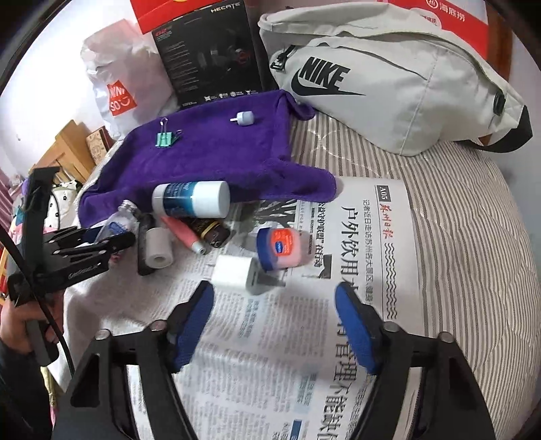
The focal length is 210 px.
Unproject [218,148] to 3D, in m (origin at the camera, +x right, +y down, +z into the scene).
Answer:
(-0.081, -0.117, 0.275)

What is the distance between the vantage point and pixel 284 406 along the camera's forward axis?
109 mm

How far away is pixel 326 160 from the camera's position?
0.777 feet

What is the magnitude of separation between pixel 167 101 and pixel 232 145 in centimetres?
29.1

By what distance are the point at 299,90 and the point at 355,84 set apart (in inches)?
4.55

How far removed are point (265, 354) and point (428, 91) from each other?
28.2cm

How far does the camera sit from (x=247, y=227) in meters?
0.20

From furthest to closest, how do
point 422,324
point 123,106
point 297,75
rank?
point 123,106 → point 297,75 → point 422,324

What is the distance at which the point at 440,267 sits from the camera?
0.15m

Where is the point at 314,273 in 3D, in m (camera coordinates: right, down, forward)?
(0.032, 0.035, 0.166)

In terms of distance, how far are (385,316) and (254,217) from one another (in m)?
0.15

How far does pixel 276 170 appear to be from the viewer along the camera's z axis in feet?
0.60

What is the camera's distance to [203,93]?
370 millimetres

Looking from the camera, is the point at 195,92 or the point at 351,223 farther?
the point at 195,92

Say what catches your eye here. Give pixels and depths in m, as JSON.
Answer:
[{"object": "blue-lidded Vaseline jar", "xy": [282, 249], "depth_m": 0.162}, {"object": "white charger", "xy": [236, 272], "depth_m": 0.150}, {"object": "Nike bag", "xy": [389, 78], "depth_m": 0.155}]

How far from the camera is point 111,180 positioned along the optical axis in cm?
28.4

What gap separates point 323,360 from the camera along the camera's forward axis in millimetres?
120

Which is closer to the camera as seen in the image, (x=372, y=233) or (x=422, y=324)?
(x=422, y=324)
